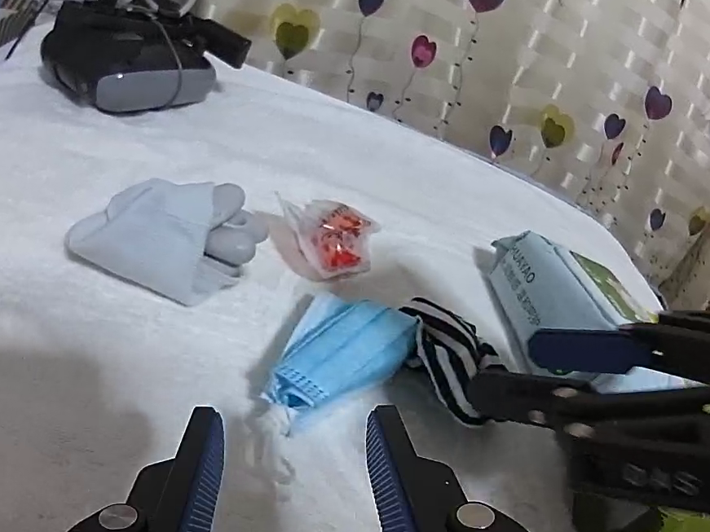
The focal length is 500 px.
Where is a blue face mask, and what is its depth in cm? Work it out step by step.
Pixel: (344, 349)
Edges: (293, 335), (380, 382)
Size in the image = sqrt((380 - 293)^2 + (382 - 335)^2) = 99 px
Real size ≈ 4.4 cm
Distance from the camera = focal length * real size / size in the image = 500 * 4.4 / 99 = 22.2 cm
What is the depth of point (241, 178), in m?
0.345
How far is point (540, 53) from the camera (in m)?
0.623
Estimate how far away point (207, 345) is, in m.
0.227
